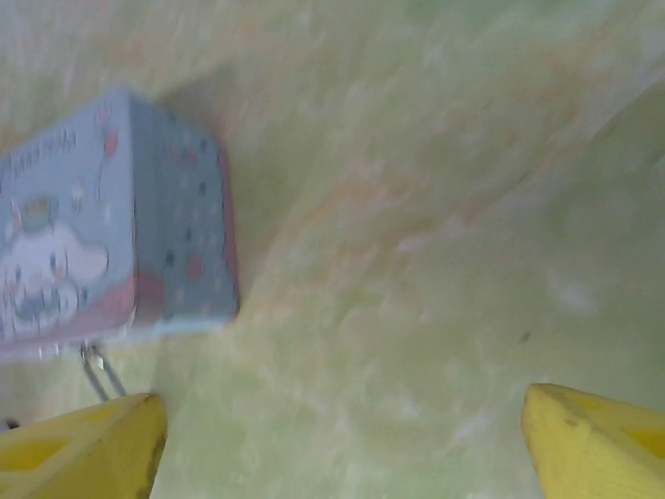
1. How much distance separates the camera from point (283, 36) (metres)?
It's roughly 0.26 m from the lens.
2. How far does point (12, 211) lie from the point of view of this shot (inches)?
Its depth is about 10 in.
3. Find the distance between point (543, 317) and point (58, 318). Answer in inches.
The distance is about 9 in.
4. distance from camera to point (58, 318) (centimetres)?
Roughly 21 cm.
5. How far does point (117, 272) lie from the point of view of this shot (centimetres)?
Roughly 19 cm from the viewpoint.
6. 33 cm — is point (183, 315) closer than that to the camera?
Yes
